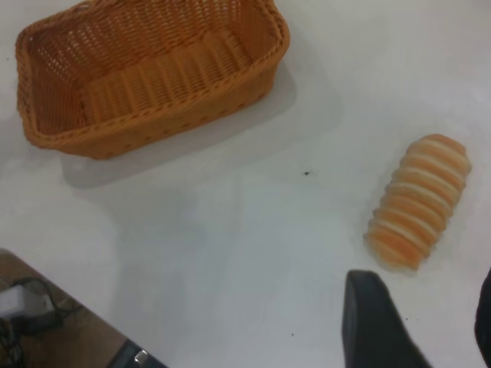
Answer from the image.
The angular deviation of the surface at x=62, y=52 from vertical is 7°.
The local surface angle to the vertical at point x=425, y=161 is 85°.
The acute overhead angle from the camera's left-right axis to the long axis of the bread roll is 59°.
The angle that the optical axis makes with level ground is 59°.
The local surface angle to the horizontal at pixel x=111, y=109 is 8°.
